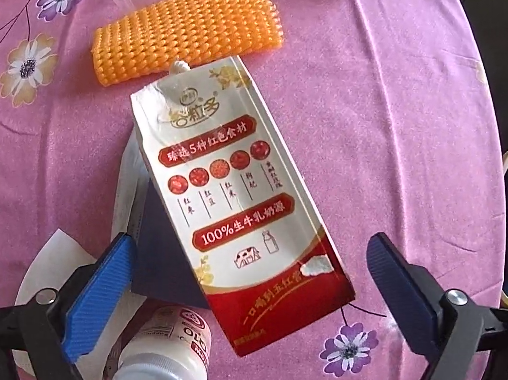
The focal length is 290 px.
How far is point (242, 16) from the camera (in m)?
0.20
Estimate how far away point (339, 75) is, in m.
0.22
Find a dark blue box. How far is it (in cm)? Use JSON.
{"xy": [163, 254], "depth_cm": 13.2}
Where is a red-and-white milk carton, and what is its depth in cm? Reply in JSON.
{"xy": [239, 207], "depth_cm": 10.8}
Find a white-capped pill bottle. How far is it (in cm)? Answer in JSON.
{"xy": [163, 368], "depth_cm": 9.6}
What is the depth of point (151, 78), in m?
0.20
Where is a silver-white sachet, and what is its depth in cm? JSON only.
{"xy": [128, 188], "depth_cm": 16.7}
